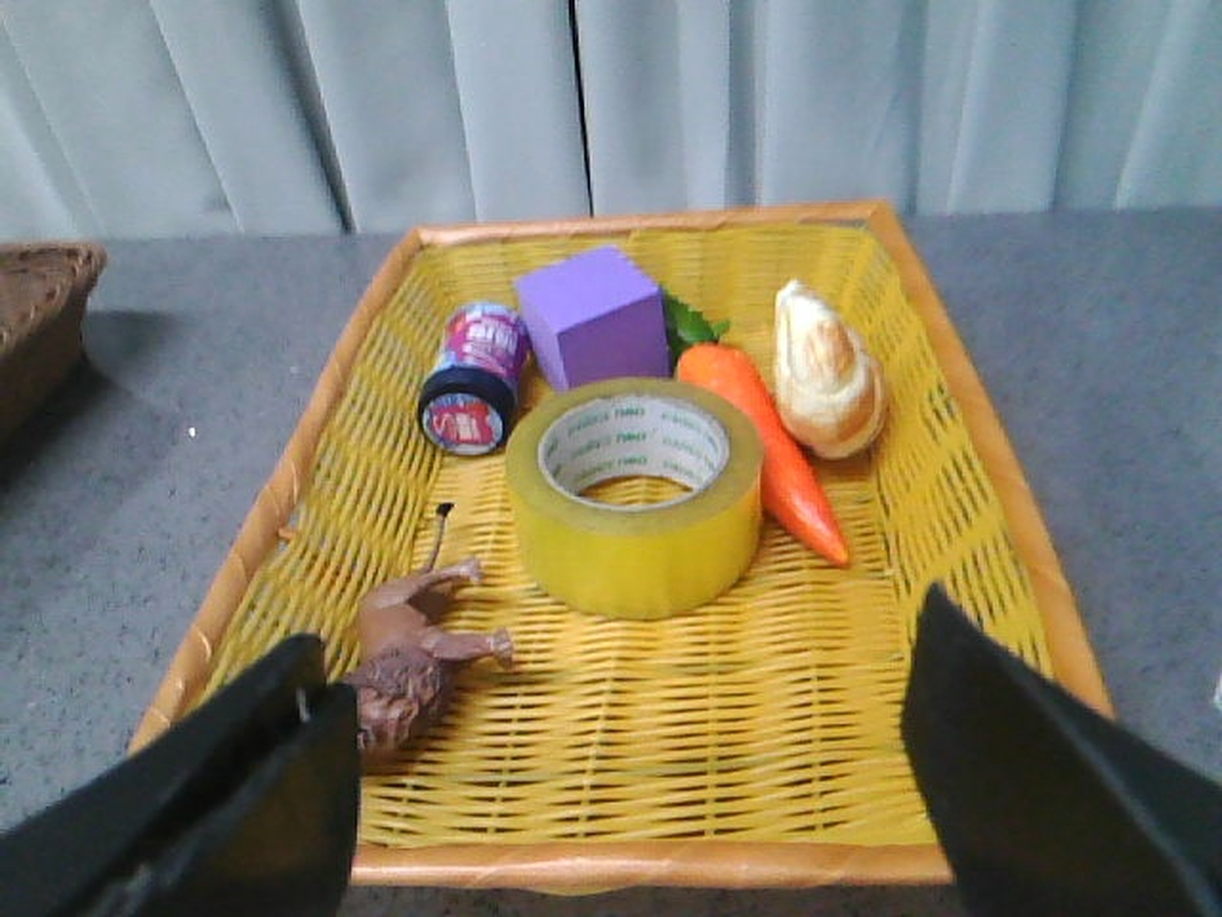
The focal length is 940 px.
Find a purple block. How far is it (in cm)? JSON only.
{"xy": [592, 306], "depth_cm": 47.4}
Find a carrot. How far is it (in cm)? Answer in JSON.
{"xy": [718, 367], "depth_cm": 46.4}
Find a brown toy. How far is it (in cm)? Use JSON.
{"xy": [401, 679], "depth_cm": 32.9}
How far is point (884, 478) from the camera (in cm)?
43.3
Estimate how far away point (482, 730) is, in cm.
34.9
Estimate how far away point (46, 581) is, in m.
0.45
